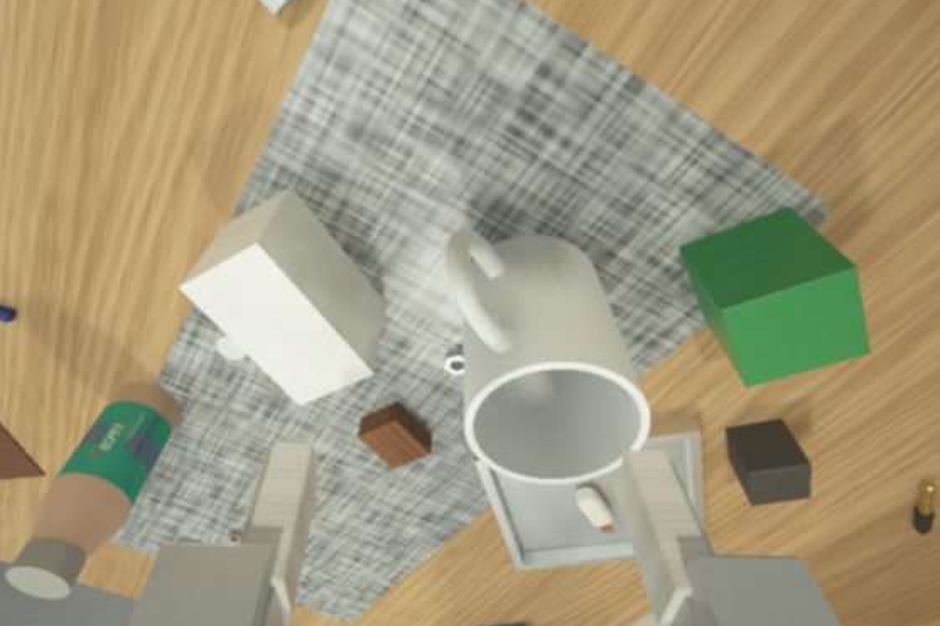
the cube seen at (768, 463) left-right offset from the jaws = right 18 cm
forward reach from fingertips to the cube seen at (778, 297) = 10 cm
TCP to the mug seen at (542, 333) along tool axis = 8 cm
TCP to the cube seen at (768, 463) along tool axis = 12 cm
